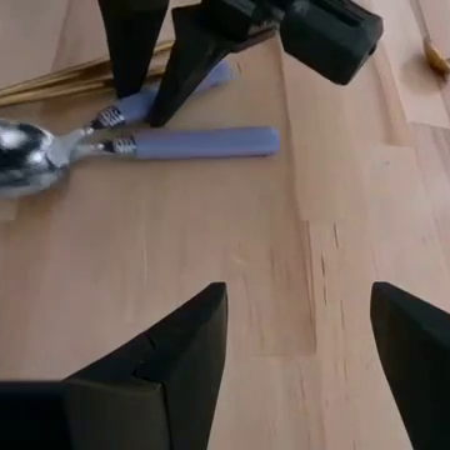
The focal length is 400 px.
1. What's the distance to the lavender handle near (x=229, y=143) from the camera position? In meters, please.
0.229 meters
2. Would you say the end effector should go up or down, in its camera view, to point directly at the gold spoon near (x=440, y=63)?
up
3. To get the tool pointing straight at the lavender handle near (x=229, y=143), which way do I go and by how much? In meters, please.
0.033 meters left; 0.020 meters up
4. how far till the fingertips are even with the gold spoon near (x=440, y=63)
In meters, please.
0.251 meters
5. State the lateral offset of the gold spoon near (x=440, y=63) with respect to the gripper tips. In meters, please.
0.127 meters right
